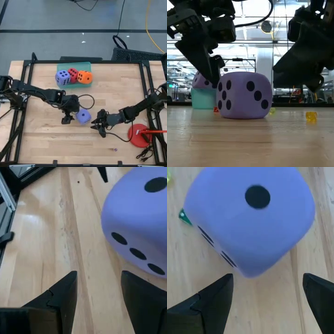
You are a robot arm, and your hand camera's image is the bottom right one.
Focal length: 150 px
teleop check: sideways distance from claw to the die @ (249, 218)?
Around 13 mm to the left.

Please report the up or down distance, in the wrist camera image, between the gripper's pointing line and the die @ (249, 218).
The die @ (249, 218) is 43 mm up.

